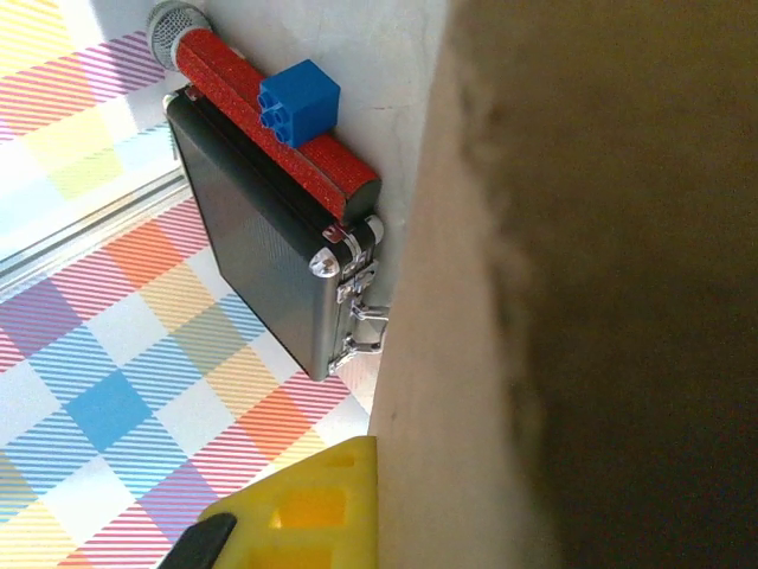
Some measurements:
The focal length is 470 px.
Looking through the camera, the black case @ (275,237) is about 343 mm away.
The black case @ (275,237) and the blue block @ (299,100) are 103 mm apart.
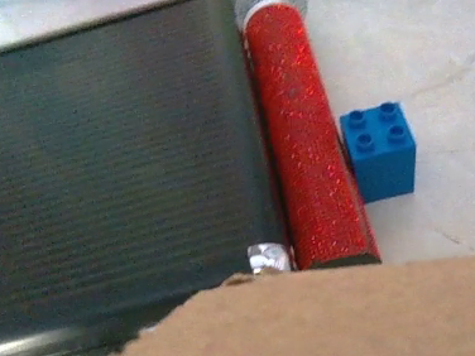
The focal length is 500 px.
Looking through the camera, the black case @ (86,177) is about 222 mm away.
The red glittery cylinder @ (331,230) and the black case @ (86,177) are 113 mm apart.
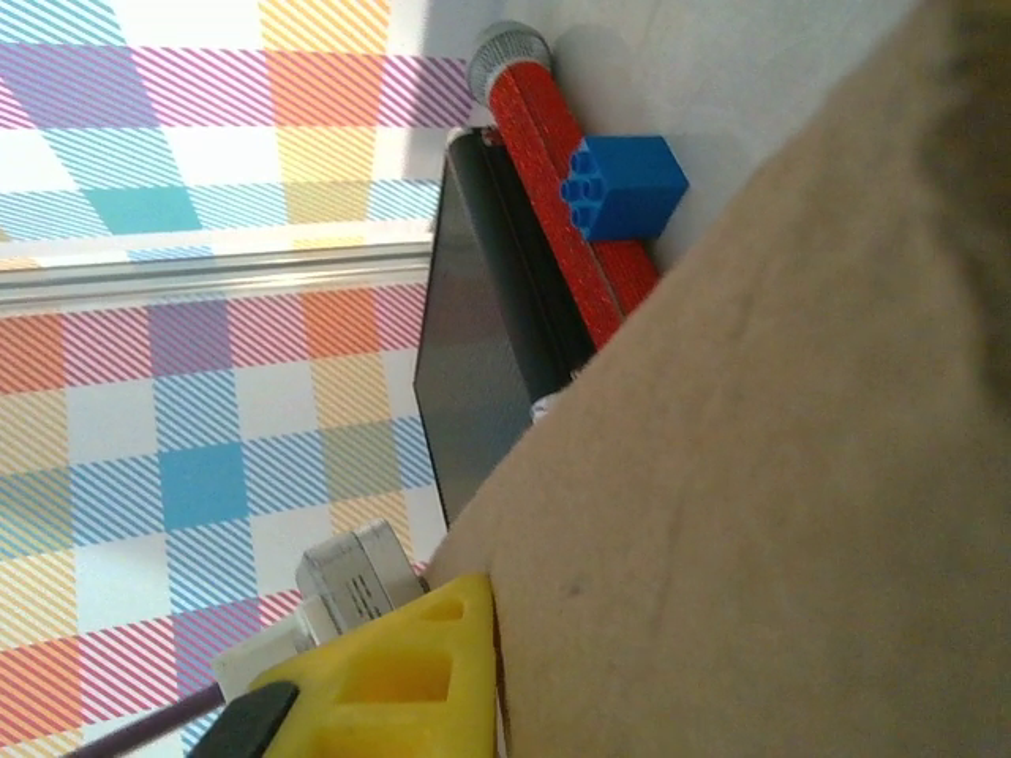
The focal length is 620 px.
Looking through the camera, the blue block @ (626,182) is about 253 mm away.
